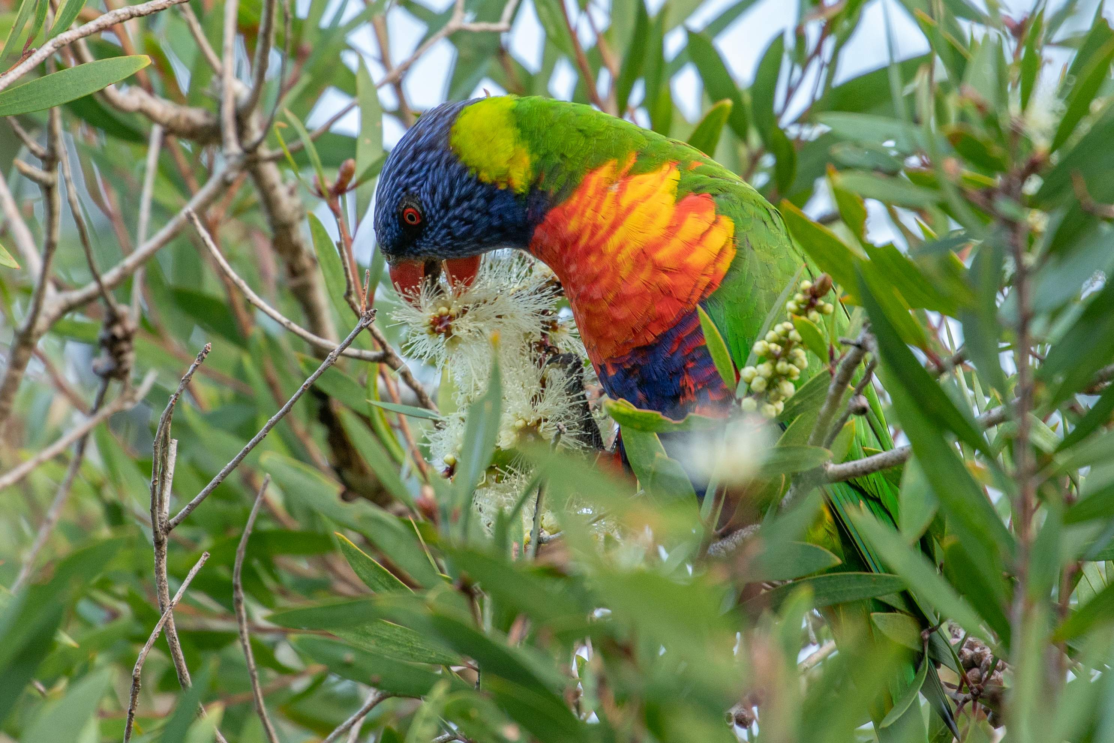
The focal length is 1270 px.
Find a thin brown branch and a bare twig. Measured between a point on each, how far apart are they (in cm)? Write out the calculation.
Thin brown branch: at (272, 421), depth ~ 29.1 cm
Bare twig: at (161, 514), depth ~ 30.8 cm
Offset in the image plane ~ 3.9 cm
Depth offset = 30.8 - 29.1 = 1.7 cm
Straight-line distance = sqrt(offset in the image plane**2 + depth offset**2) = sqrt(3.9**2 + 1.7**2) = 4.3 cm
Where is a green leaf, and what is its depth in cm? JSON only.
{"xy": [370, 666], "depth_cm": 28.2}
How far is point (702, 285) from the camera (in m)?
0.401
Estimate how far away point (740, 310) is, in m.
0.399
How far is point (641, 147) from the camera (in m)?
0.426
